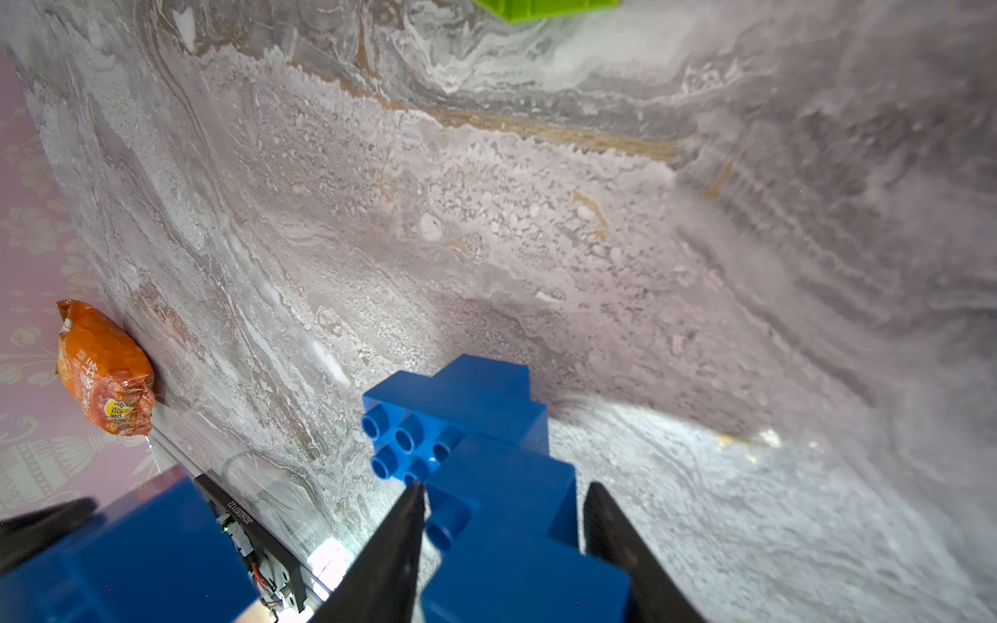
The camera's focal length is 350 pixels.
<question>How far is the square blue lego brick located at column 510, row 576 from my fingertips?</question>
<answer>0.032 m.</answer>
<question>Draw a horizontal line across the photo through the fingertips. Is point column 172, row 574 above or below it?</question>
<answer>Below.</answer>
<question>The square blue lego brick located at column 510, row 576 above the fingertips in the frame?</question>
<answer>No.</answer>
